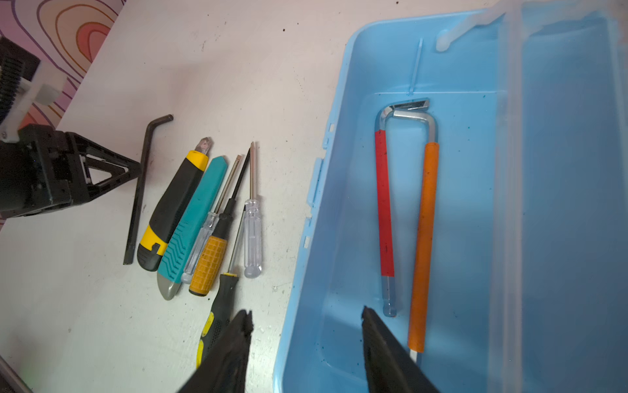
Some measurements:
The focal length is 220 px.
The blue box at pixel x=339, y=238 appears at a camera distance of 20.6cm.
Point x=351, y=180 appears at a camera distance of 21.8cm.
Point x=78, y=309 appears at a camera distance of 28.4cm.
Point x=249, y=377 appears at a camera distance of 19.8cm.
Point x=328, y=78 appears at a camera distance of 26.6cm.
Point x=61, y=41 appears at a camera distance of 47.0cm.
